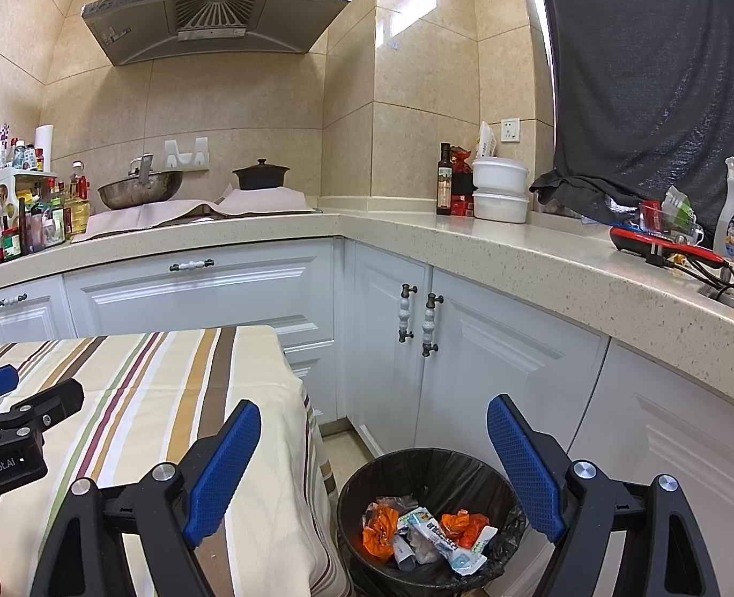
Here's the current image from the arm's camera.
40 centimeters: is the spot at (532,110) farther than that from the camera?
A) No
B) Yes
B)
Tell me which of the spot at (407,213) and the black-lined round bin @ (368,479) sits nearer to the lens.
A) the black-lined round bin @ (368,479)
B) the spot at (407,213)
A)
For this image, determine the depth of the spot at (248,154).
A) 77.0 centimeters
B) 193.2 centimeters
C) 122.0 centimeters
D) 306.0 centimeters
C)
Range to the spot at (268,85)?
A) 24.6 centimeters
B) 53.4 centimeters
C) 115.5 centimeters
D) 11.4 centimeters
C)
For this image, determine the depth of the spot at (385,582).
A) 29.2 centimeters
B) 49.8 centimeters
A)
Which sits further from the lens, the spot at (282,493) or the spot at (192,481)?
A) the spot at (192,481)
B) the spot at (282,493)
B)
